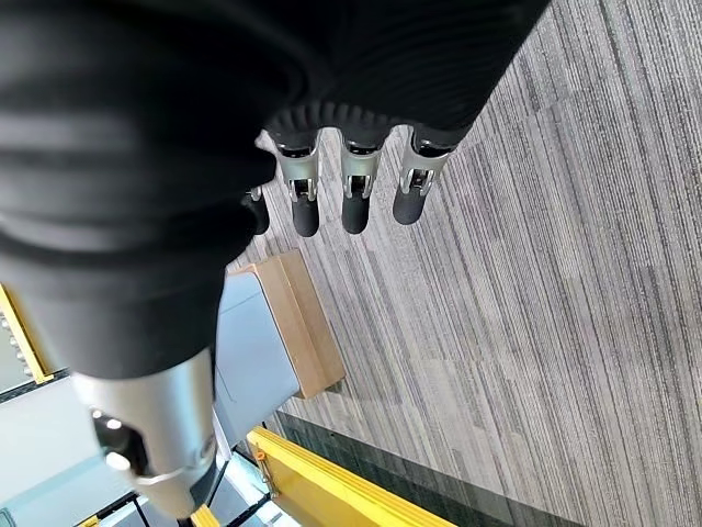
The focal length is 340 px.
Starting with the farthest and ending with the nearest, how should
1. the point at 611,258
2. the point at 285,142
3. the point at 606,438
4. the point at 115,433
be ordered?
the point at 606,438, the point at 611,258, the point at 285,142, the point at 115,433

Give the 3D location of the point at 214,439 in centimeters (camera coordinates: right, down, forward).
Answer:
(-2.7, 3.6, 7.8)

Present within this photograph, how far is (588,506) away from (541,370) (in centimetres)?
27.1

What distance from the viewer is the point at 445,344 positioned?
0.699 metres

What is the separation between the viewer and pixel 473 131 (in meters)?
0.492

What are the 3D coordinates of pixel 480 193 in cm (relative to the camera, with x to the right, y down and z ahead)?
(22.0, -13.0, 52.2)

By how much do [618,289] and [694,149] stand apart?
17.6cm

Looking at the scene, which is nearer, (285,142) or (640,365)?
(285,142)

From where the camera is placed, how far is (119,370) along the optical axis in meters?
0.055

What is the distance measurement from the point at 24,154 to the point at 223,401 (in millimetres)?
874

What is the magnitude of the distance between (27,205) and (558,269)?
57.0 cm

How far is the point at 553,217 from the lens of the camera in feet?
1.532

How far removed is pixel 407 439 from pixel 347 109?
99.4 centimetres

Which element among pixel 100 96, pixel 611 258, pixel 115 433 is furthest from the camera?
pixel 611 258

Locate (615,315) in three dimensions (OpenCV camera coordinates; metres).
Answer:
(0.375, 0.047, 0.462)

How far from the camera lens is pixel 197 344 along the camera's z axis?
0.062m

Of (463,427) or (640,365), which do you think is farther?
(463,427)

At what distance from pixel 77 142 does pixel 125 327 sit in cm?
2.6

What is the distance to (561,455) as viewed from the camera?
1.977ft

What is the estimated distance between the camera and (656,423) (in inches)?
18.48

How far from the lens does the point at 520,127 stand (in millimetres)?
449

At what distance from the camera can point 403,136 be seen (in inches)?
22.49

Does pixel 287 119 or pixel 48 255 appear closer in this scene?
pixel 48 255
